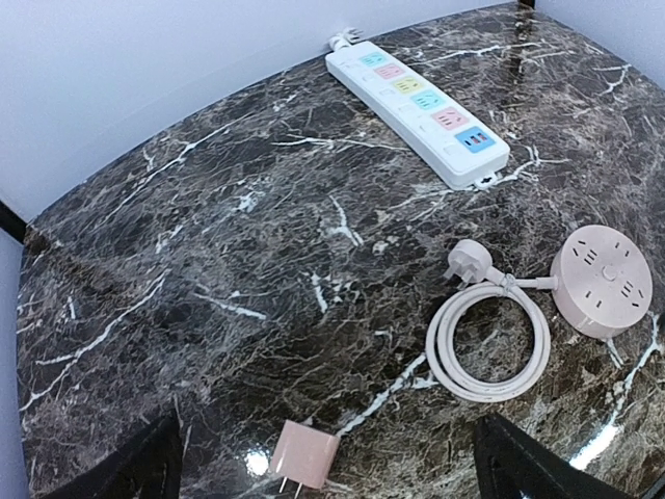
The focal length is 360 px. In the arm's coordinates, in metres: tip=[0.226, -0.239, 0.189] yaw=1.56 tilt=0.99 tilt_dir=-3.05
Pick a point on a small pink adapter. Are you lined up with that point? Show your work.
Small pink adapter: pixel (303, 457)
Going straight down, the gripper lands at: (369, 446)
Error right in the picture ~ -0.045 m
Error up in the picture ~ -0.007 m
Picture right, in the arm's axes = (cos(yaw), sin(yaw)) = (cos(1.56), sin(1.56)) = (0.011, 1.000)
Picture up, in the arm's axes = (-sin(yaw), cos(yaw)) = (-1.000, 0.011)
Move = error right * picture right + error up * picture up = -0.045 * (0.011, 1.000) + (-0.007) * (-1.000, 0.011) = (0.007, -0.045) m
Target = tip + move = (0.226, -0.239) + (0.007, -0.045) = (0.233, -0.284) m
Length of the move = sqrt(0.007**2 + (-0.045)**2) = 0.046 m
Lined up (within 0.02 m)? 0.046 >= 0.02, so no
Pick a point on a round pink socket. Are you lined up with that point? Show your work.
Round pink socket: pixel (603, 281)
Going straight down, the gripper lands at: (369, 446)
Error right in the picture ~ 0.212 m
Error up in the picture ~ 0.099 m
Picture right, in the arm's axes = (cos(yaw), sin(yaw)) = (cos(1.56), sin(1.56)) = (0.011, 1.000)
Picture up, in the arm's axes = (-sin(yaw), cos(yaw)) = (-1.000, 0.011)
Move = error right * picture right + error up * picture up = 0.212 * (0.011, 1.000) + 0.099 * (-1.000, 0.011) = (-0.097, 0.213) m
Target = tip + move = (0.226, -0.239) + (-0.097, 0.213) = (0.129, -0.026) m
Length of the move = sqrt((-0.097)**2 + 0.213**2) = 0.234 m
Lined up (within 0.02 m)? 0.234 >= 0.02, so no
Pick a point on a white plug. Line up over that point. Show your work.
White plug: pixel (464, 257)
Going straight down, the gripper lands at: (369, 446)
Error right in the picture ~ 0.090 m
Error up in the picture ~ 0.138 m
Picture right, in the arm's axes = (cos(yaw), sin(yaw)) = (cos(1.56), sin(1.56)) = (0.011, 1.000)
Picture up, in the arm's axes = (-sin(yaw), cos(yaw)) = (-1.000, 0.011)
Move = error right * picture right + error up * picture up = 0.090 * (0.011, 1.000) + 0.138 * (-1.000, 0.011) = (-0.137, 0.092) m
Target = tip + move = (0.226, -0.239) + (-0.137, 0.092) = (0.089, -0.147) m
Length of the move = sqrt((-0.137)**2 + 0.092**2) = 0.165 m
Lined up before the move (within 0.02 m)? 0.165 >= 0.02, so no
